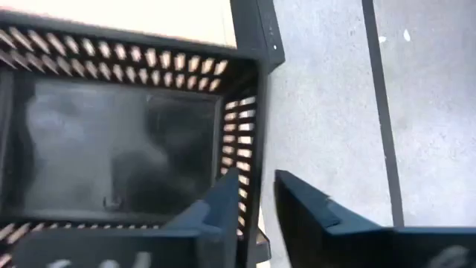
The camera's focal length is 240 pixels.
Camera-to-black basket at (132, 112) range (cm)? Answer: 18.2cm
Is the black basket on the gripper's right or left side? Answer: Left
